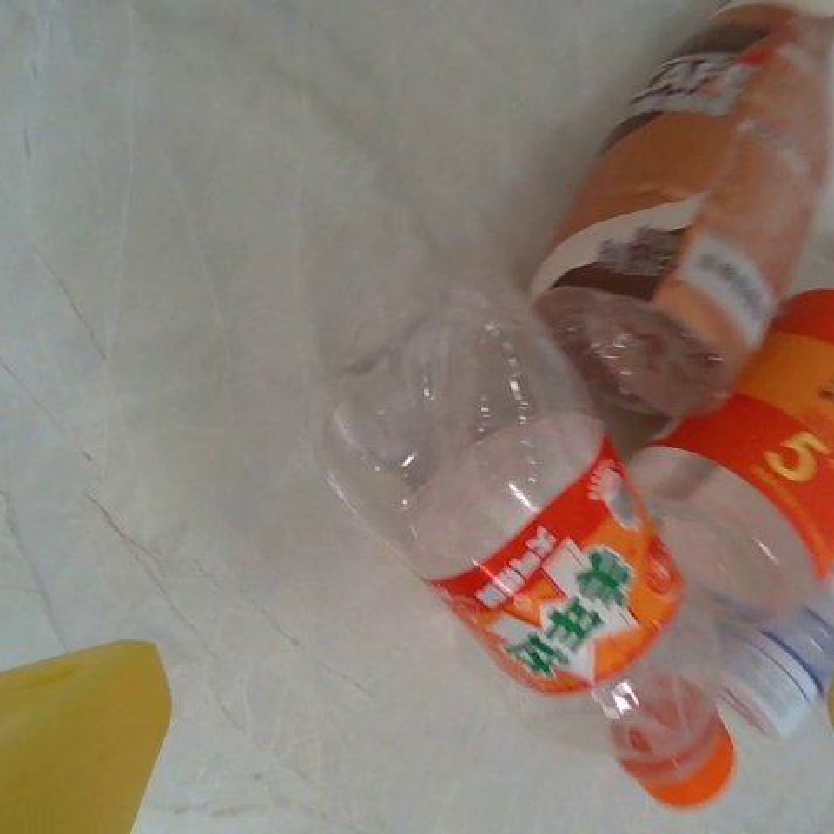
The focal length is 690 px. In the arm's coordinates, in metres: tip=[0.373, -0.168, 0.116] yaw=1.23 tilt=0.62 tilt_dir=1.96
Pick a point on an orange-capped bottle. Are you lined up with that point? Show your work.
Orange-capped bottle: pixel (537, 574)
Spot straight below the gripper: (321, 538)
Gap right in the image ≈ 0.029 m
Gap up in the image ≈ 0.001 m
Image right, in the arm's axes = (cos(yaw), sin(yaw)) = (cos(1.23), sin(1.23)) = (0.334, 0.942)
Image up, in the arm's axes = (-sin(yaw), cos(yaw)) = (-0.942, 0.334)
Move = gap right · image right + gap up · image up = 0.029 · (0.334, 0.942) + 0.001 · (-0.942, 0.334) = (0.009, 0.028) m
Target = tip + move = (0.373, -0.168) + (0.009, 0.028) = (0.382, -0.140) m
Length of the move = √(0.009² + 0.028²) = 0.029 m
Lined up (within 0.02 m)? 0.029 ≥ 0.02, so no
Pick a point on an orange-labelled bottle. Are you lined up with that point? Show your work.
Orange-labelled bottle: pixel (815, 435)
Spot straight below the gripper: (321, 538)
Gap right in the image ≈ 0.106 m
Gap up in the image ≈ 0.027 m
Image right, in the arm's axes = (cos(yaw), sin(yaw)) = (cos(1.23), sin(1.23)) = (0.334, 0.942)
Image up, in the arm's axes = (-sin(yaw), cos(yaw)) = (-0.942, 0.334)
Move = gap right · image right + gap up · image up = 0.106 · (0.334, 0.942) + 0.027 · (-0.942, 0.334) = (0.010, 0.109) m
Target = tip + move = (0.373, -0.168) + (0.010, 0.109) = (0.383, -0.059) m
Length of the move = √(0.010² + 0.109²) = 0.109 m
Lined up (within 0.02 m)? 0.109 ≥ 0.02, so no
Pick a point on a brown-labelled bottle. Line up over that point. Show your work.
Brown-labelled bottle: pixel (711, 191)
Spot straight below the gripper: (321, 538)
Gap right in the image ≈ 0.073 m
Gap up in the image ≈ 0.082 m
Image right, in the arm's axes = (cos(yaw), sin(yaw)) = (cos(1.23), sin(1.23)) = (0.334, 0.942)
Image up, in the arm's axes = (-sin(yaw), cos(yaw)) = (-0.942, 0.334)
Move = gap right · image right + gap up · image up = 0.073 · (0.334, 0.942) + 0.082 · (-0.942, 0.334) = (-0.053, 0.096) m
Target = tip + move = (0.373, -0.168) + (-0.053, 0.096) = (0.320, -0.072) m
Length of the move = √((-0.053)² + 0.096²) = 0.110 m
Lined up already (within 0.02 m)? 0.110 ≥ 0.02, so no
